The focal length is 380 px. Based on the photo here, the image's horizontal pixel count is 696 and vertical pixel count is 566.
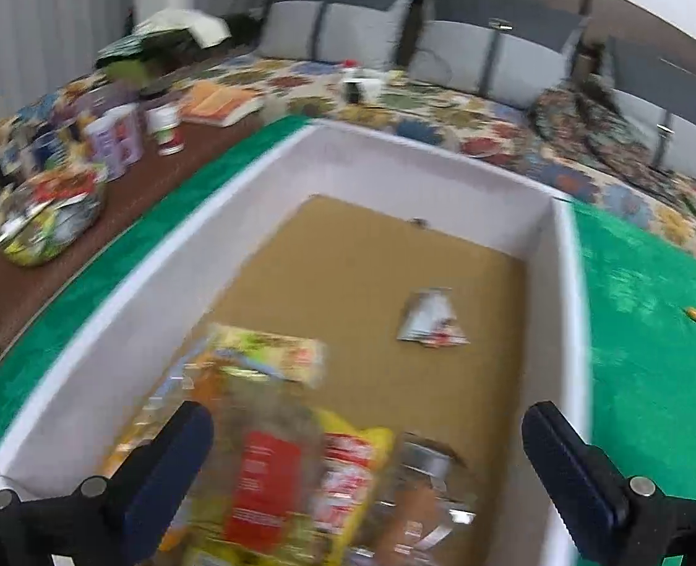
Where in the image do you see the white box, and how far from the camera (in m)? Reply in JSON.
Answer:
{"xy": [260, 162], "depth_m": 0.369}

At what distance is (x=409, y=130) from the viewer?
35.20 inches

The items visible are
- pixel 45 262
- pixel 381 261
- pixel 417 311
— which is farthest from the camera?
pixel 45 262

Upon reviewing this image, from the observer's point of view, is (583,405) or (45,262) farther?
(45,262)

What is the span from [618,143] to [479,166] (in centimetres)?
92.8

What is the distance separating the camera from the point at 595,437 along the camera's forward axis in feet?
0.901

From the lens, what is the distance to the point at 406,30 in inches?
46.58

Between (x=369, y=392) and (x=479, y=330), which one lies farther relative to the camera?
(x=479, y=330)

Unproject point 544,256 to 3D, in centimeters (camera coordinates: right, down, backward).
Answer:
(20.9, -3.0, -37.1)

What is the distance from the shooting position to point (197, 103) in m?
0.843

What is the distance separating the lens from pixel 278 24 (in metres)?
1.216

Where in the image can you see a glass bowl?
(50,218)

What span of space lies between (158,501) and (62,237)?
0.604m

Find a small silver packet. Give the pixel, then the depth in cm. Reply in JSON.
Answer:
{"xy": [432, 320], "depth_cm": 34.6}

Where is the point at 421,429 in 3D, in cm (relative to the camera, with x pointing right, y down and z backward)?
(5.9, 11.8, -28.9)

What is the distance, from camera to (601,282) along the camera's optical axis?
42.7cm

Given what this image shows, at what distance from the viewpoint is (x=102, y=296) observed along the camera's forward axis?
0.361 metres

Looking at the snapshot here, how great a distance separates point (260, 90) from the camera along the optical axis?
101.9 cm

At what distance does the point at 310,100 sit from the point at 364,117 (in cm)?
16.8

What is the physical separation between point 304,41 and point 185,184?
1.018m
